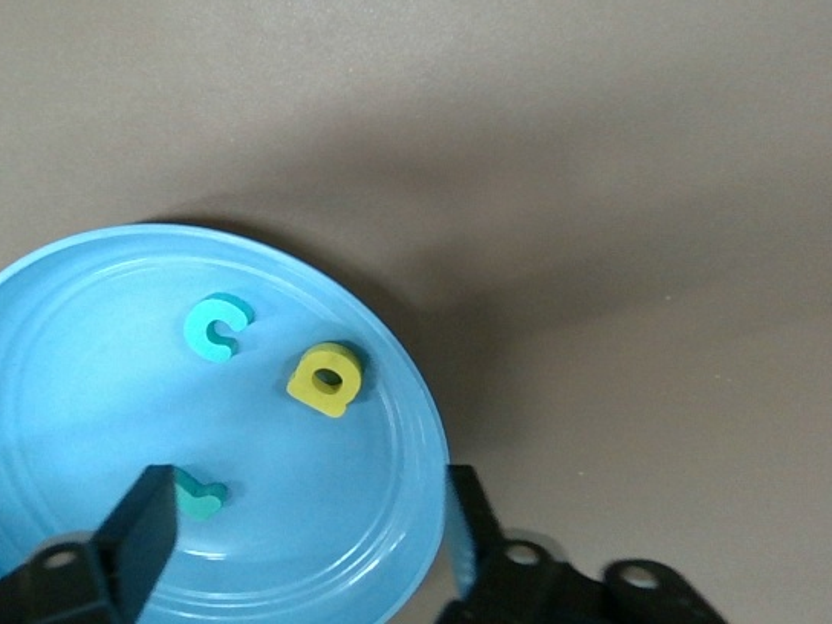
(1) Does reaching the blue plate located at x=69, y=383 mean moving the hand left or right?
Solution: left
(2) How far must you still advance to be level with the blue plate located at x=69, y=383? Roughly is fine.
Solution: roughly 0.07 meters
